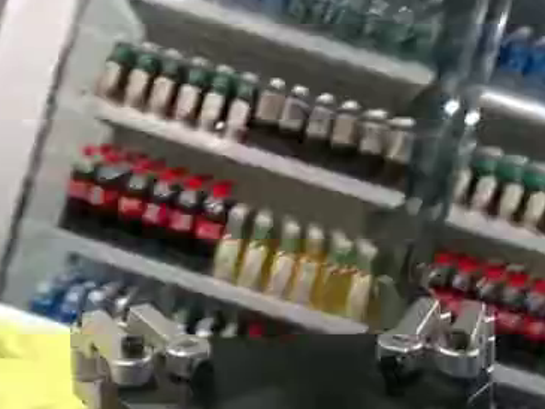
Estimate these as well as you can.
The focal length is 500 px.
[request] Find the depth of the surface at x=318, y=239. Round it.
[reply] 1.3 meters.
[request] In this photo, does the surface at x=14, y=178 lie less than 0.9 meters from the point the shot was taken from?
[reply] No.
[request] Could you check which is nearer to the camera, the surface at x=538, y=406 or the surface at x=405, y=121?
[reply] The surface at x=405, y=121.
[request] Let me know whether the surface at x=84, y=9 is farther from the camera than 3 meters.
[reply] No.
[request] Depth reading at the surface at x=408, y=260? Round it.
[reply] 1.2 meters.
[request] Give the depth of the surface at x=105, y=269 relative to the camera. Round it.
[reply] 1.5 meters.
